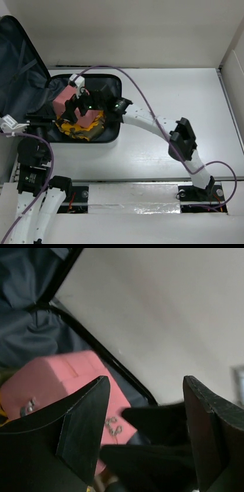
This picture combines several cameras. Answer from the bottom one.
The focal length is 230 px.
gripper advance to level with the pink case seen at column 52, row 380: 8.9 cm
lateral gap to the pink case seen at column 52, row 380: left: 12.7 cm
